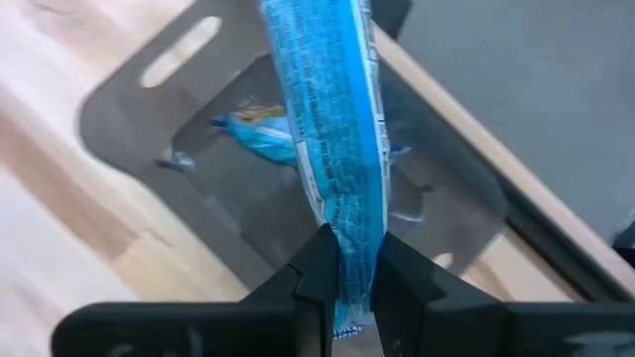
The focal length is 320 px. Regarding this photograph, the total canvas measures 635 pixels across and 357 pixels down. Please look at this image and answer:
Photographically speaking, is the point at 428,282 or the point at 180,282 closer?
the point at 428,282

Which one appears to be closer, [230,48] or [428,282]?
[428,282]

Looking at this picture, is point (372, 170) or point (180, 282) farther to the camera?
point (180, 282)

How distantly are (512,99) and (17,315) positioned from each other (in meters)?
0.40

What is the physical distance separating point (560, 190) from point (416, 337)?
26.3 cm

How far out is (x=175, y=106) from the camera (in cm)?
24.2

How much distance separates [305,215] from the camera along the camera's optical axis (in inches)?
9.55

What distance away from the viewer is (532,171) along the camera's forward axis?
0.26 m

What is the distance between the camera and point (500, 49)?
26.4 cm

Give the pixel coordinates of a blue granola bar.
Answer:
(332, 109)

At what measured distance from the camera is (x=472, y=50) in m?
0.26

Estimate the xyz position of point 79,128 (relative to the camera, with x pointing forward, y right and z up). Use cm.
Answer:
(23.6, -17.7, 3.9)

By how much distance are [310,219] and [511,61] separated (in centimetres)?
21.0

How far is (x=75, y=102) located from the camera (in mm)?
237

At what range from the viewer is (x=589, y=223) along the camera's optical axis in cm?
25.5

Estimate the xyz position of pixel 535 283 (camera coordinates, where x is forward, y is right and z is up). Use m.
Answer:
(0.252, 0.171, -0.081)

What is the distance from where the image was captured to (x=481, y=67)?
10.26 inches

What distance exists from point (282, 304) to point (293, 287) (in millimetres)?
29
